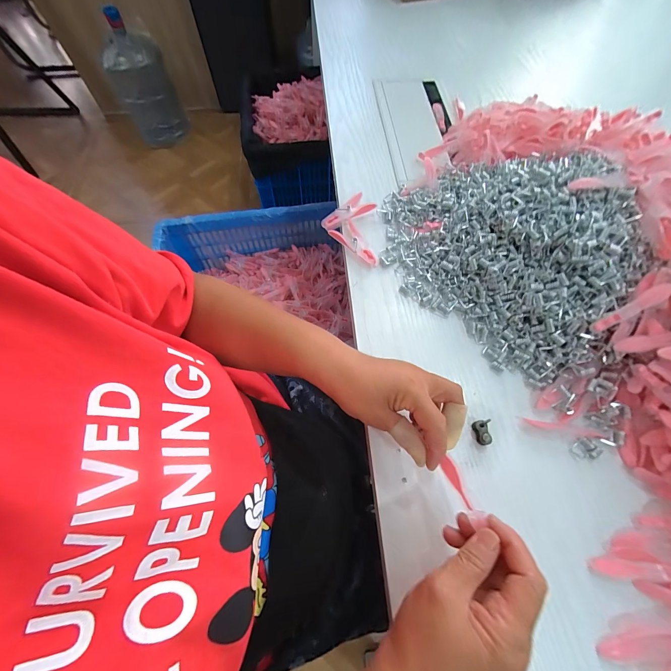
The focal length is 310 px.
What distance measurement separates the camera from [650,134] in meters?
0.372

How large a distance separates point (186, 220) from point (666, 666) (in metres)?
1.095

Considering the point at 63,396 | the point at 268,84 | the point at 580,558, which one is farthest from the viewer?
the point at 268,84

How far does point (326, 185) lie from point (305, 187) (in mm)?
82

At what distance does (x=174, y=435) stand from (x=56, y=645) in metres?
0.103

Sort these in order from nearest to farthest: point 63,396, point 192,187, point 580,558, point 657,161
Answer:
point 63,396
point 580,558
point 657,161
point 192,187

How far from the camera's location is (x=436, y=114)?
1.716 feet

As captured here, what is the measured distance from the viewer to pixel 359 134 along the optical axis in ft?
1.749

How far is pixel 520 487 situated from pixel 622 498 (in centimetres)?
9.4

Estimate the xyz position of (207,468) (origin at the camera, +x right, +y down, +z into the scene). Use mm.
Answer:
(-87, 90, 209)

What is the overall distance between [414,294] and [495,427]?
0.174 metres

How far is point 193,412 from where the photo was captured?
22.0 centimetres

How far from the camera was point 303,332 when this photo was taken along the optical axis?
0.989ft

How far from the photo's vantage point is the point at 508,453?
1.033 feet

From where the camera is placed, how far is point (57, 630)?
0.484 feet

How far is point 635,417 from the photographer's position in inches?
12.27

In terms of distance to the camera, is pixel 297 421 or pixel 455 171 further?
pixel 455 171

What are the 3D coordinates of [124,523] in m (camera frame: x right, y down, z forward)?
(-0.110, 0.098, 0.160)

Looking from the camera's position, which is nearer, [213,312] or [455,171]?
[213,312]

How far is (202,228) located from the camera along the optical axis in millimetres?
902

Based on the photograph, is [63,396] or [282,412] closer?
[63,396]

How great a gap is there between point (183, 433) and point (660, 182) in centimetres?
52.2

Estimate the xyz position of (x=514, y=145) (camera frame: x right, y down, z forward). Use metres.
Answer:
(0.254, -0.270, 0.440)
